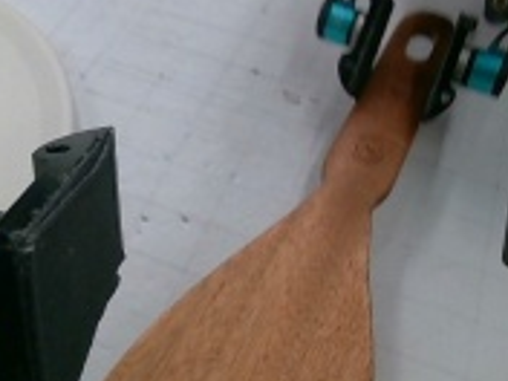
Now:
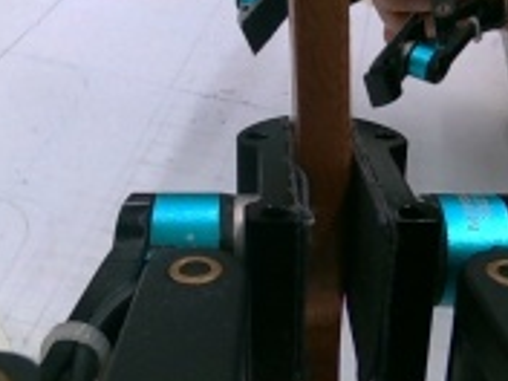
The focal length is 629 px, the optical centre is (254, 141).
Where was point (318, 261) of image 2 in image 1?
moved
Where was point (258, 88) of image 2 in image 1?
out of view
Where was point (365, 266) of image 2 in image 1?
on the gripper
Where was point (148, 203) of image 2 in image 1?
on the gripper
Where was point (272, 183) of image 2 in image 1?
on the gripper
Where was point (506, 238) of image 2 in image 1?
on the gripper
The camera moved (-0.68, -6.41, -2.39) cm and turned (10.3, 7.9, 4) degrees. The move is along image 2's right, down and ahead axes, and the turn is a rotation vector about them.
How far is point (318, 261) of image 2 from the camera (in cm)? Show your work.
Match in image 1: it moved, so can't triangulate
Depth ≈ 9.5 cm
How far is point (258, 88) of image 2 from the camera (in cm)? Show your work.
Match in image 1: out of view, so can't triangulate
Depth ≈ 45.3 cm
